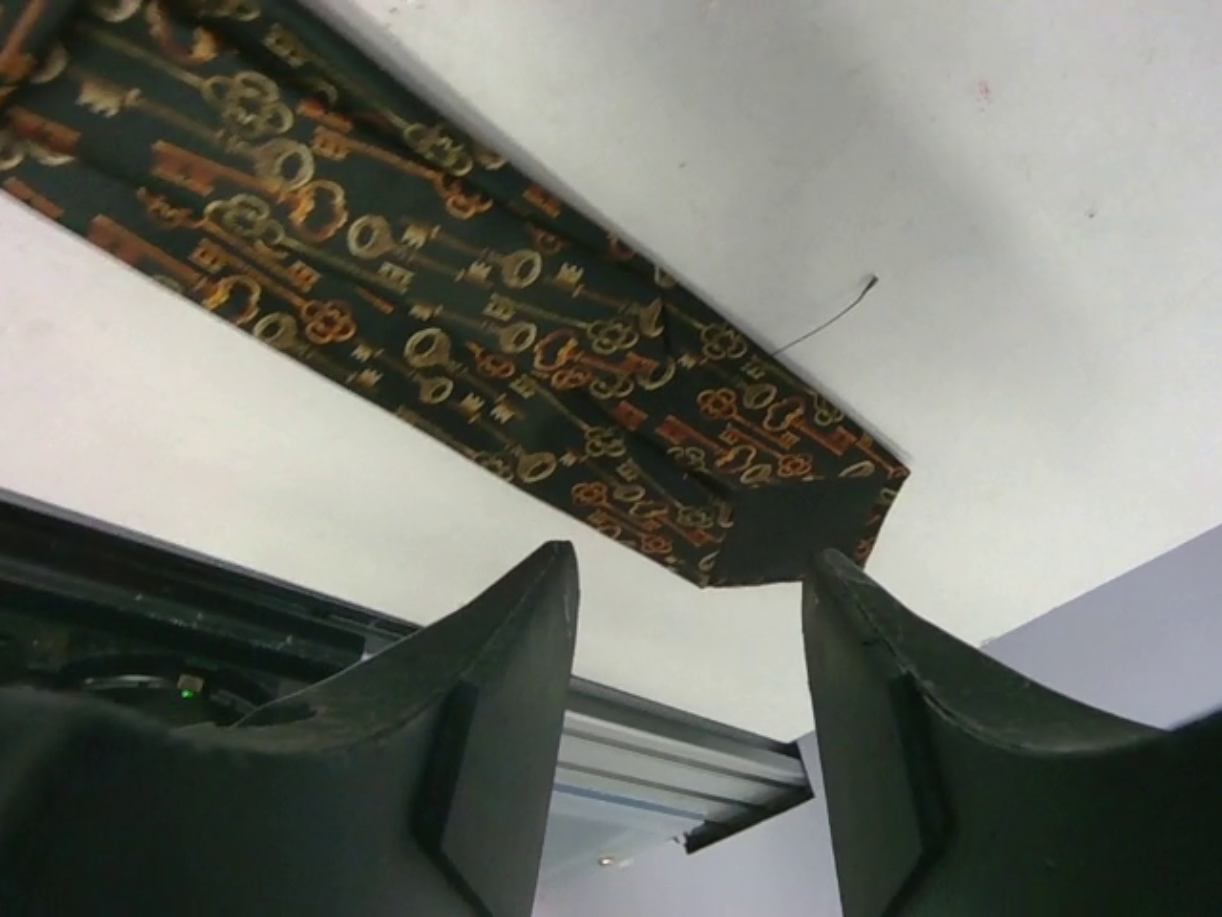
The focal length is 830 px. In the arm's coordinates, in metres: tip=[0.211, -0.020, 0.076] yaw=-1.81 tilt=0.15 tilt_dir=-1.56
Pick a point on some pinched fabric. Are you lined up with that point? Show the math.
Pinched fabric: pixel (184, 123)
Where the gripper would land: (652, 342)
Gap right in the picture ≈ -0.075 m
Gap up in the picture ≈ 0.061 m
Picture right, in the arm's axes = (cos(yaw), sin(yaw)) = (cos(-1.81), sin(-1.81)) = (-0.237, -0.972)
Picture up, in the arm's axes = (-sin(yaw), cos(yaw)) = (0.972, -0.237)
Move = gap right × picture right + gap up × picture up = -0.075 × (-0.237, -0.972) + 0.061 × (0.972, -0.237) = (0.077, 0.058) m
New position = tip + move = (0.211, -0.020) + (0.077, 0.058) = (0.288, 0.038) m
Length of the move = √(0.077² + 0.058²) = 0.096 m
Lined up (within 0.02 m)? 0.096 ≥ 0.02, so no
